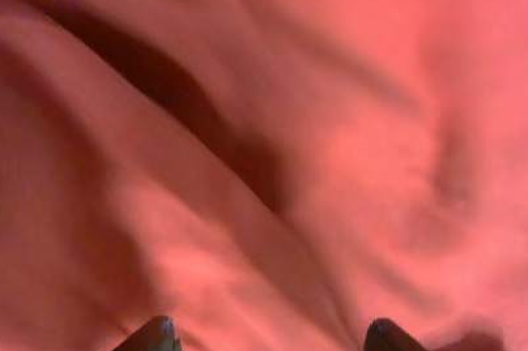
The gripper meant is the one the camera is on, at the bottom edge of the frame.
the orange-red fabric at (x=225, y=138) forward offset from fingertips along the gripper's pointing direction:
4.0 cm
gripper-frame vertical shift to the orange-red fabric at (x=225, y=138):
up 3.4 cm
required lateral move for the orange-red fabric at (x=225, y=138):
left
